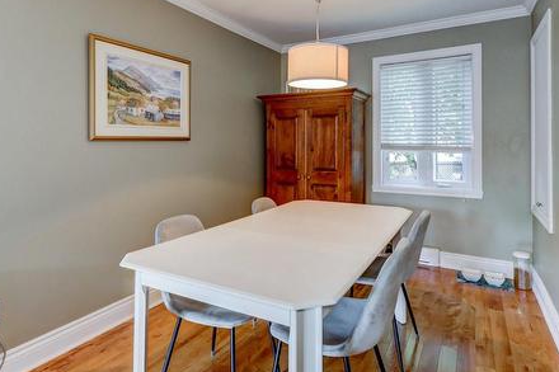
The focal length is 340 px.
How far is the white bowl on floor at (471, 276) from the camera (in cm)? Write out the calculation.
Endpoints: (460, 273), (482, 276)
True span: about 19.8 cm
Span in the image = sqrt((482 - 460)^2 + (276 - 273)^2) = 22 px
Depth = focal length * true span / span in the image = 340 * 19.8 / 22 = 306.0 cm
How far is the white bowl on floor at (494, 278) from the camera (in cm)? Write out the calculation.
Endpoints: (483, 278), (505, 280)
True span: about 19.3 cm
Span in the image = sqrt((505 - 483)^2 + (280 - 278)^2) = 22 px
Depth = focal length * true span / span in the image = 340 * 19.3 / 22 = 298.3 cm
